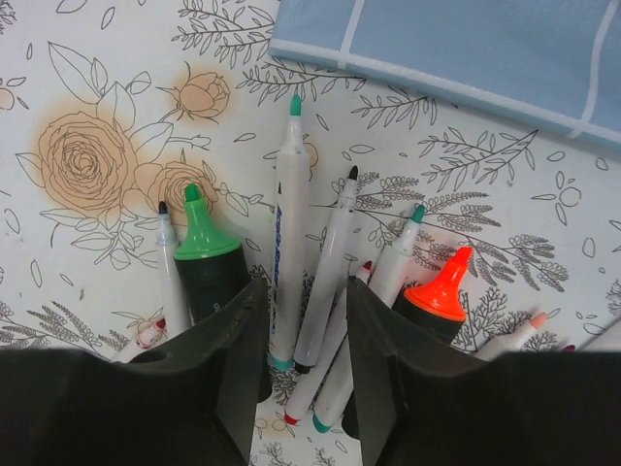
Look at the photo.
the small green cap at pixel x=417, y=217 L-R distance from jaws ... right by 4.4 centimetres
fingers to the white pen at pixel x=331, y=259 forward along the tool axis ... 1.4 centimetres
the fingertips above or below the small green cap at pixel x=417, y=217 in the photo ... below
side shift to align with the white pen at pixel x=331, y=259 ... right by 1.0 centimetres
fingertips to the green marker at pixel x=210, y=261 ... 3.8 centimetres
